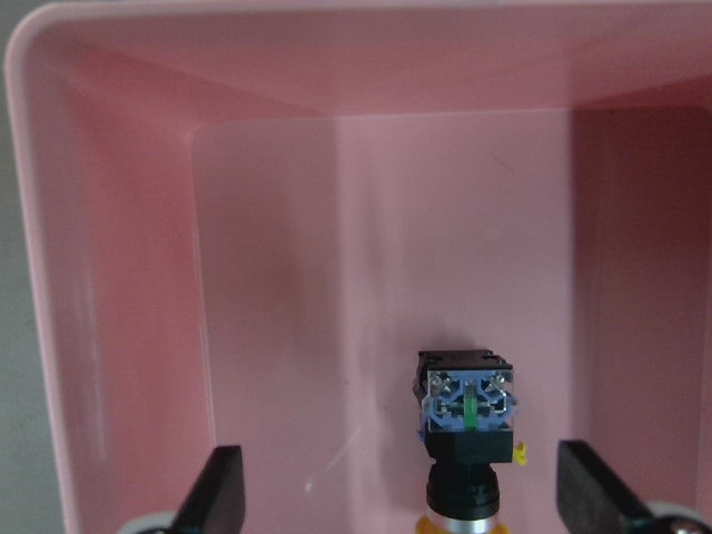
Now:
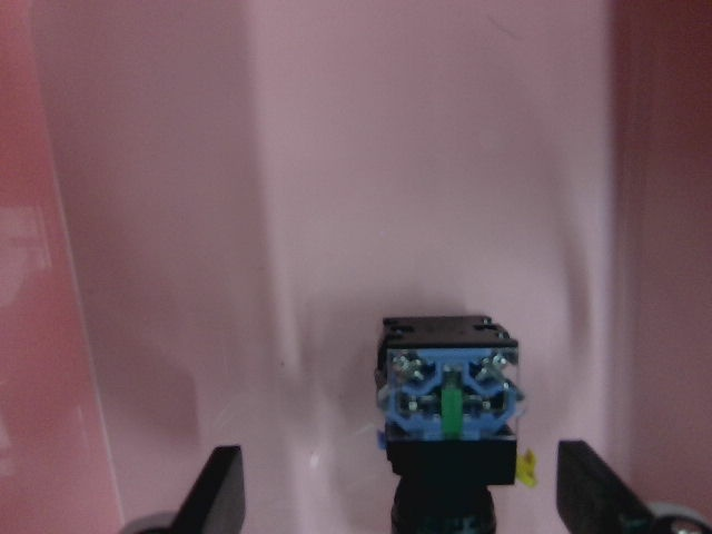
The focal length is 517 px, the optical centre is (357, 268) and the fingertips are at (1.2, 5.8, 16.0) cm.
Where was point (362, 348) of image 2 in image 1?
[402, 372]
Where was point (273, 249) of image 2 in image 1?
[345, 299]
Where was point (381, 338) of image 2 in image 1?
[418, 365]
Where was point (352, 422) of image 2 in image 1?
[395, 424]
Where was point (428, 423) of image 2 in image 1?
[455, 420]
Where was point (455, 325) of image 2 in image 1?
[469, 355]
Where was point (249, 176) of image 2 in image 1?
[332, 248]
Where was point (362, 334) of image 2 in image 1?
[402, 362]
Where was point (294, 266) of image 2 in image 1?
[358, 312]
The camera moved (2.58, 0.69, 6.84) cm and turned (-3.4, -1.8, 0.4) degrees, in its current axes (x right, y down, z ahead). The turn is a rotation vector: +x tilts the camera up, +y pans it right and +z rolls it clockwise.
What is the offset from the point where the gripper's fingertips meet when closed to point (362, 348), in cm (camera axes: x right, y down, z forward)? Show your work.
Match in image 1: (402, 372)
Lens distortion: small
With the camera's turn undone = (402, 372) rotated by (3.4, 1.8, -0.4) degrees = (418, 340)
Shift in x = 418 - 362 = 56 px
Pixels from centre = 418 - 357 = 61 px
Depth = (focal length * move right - pixels from centre * move ahead) / shift = (517 * 2.58 - 61 * 6.84) / 56 = (1333.86 - 417.24) / 56 = 916.62 / 56 = 16.4 cm
Right of the camera = (x - centre x) * depth / focal length = (362 - 357) * 16.4 / 517 = 0.2 cm
Down from the camera = (y - centre y) * depth / focal length = (348 - 268) * 16.4 / 517 = 2.5 cm
From the fingertips = (right, down, depth) - fingertips = (0.2, 2.5, 16.4) - (1.2, 5.8, 16.0) = (-1.0, -3.3, 0.4) cm
Would closing now pinch that exact spot? no
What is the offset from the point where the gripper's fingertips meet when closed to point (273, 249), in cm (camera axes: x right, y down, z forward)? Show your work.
Match in image 1: (345, 299)
Lens distortion: small
With the camera's turn undone = (345, 299) rotated by (3.4, 1.8, -0.4) degrees = (361, 268)
Shift in x = 361 - 273 = 88 px
Pixels from centre = 361 - 357 = 4 px
Depth = (focal length * move right - pixels from centre * move ahead) / shift = (517 * 2.58 - 4 * 6.84) / 88 = (1333.86 - 27.36) / 88 = 1306.5 / 88 = 14.8 cm
Right of the camera = (x - centre x) * depth / focal length = (273 - 357) * 14.8 / 517 = -2.4 cm
Down from the camera = (y - centre y) * depth / focal length = (249 - 268) * 14.8 / 517 = -0.5 cm
From the fingertips = (right, down, depth) - fingertips = (-2.4, -0.5, 14.8) - (1.2, 5.8, 16.0) = (-3.6, -6.3, -1.2) cm
Would closing now pinch that exact spot? no
